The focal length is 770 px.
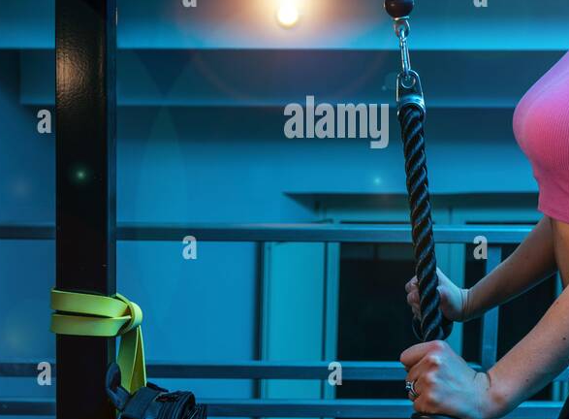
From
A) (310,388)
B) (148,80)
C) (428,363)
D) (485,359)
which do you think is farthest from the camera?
(310,388)

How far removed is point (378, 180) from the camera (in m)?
3.45

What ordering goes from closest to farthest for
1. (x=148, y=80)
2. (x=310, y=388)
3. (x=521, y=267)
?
1. (x=521, y=267)
2. (x=148, y=80)
3. (x=310, y=388)

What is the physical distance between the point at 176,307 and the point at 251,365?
1.89 metres

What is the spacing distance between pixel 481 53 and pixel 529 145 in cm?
216

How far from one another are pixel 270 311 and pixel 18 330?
1.11 metres

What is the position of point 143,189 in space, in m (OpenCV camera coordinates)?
(-0.63, -0.09, 3.53)

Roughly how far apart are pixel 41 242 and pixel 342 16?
66.3 inches

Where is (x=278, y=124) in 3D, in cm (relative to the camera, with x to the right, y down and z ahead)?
(-2, -38, 345)

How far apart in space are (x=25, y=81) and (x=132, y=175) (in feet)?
2.02

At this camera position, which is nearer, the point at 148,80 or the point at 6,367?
the point at 6,367

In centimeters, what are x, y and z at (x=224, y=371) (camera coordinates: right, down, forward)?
(-14, 37, 182)

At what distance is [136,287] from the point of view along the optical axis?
145 inches

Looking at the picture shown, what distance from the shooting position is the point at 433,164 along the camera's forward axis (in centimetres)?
344

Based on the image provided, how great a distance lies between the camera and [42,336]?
3.50m

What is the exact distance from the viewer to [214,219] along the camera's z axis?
349 centimetres

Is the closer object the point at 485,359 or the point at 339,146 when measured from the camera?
the point at 485,359

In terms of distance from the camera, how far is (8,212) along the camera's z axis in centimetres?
323

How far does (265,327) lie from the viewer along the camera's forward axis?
12.1ft

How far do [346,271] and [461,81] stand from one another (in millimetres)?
1576

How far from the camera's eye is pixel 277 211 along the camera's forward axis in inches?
138

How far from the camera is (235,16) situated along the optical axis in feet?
8.81

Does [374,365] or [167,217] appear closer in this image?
[374,365]
